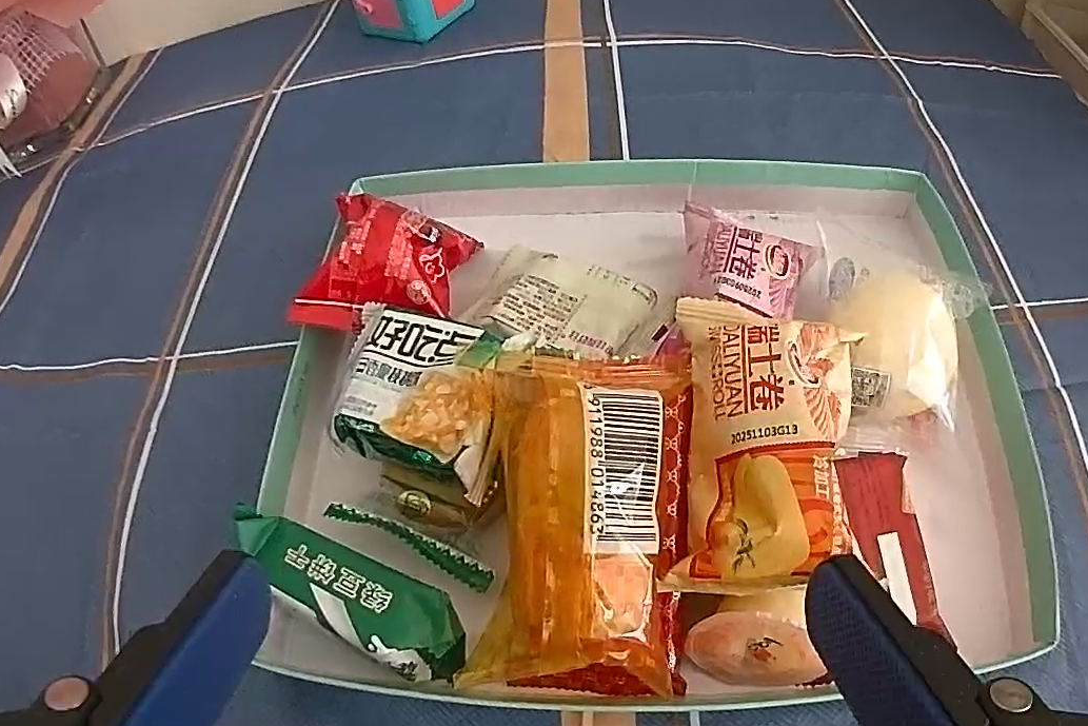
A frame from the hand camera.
<question>If a cursor moved straight across the picture from left to right, would it pass the barcode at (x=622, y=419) before the red packet at (x=394, y=257)?</question>
<answer>no</answer>
<question>Poking the green packet at (x=406, y=624) so it drifts away from the pink packet at (x=751, y=267): right or left side, as the camera sees it?</question>
<answer>right</answer>
<question>If you scatter-plot the objects' pixel coordinates on matplotlib's default y-up axes without inverting them, which of the pink packet at (x=751, y=267) or the barcode is plotted higher?</question>
<answer>the barcode</answer>
<question>Turned a quarter turn clockwise, would the red packet at (x=394, y=257) sit above the pink packet at (x=751, y=267) in the picture?</question>
<answer>yes</answer>
<question>If a push sent the green packet at (x=406, y=624) sliding away from the barcode, which direction would it head from the camera's viewpoint, left or right?</question>
<answer>left</answer>
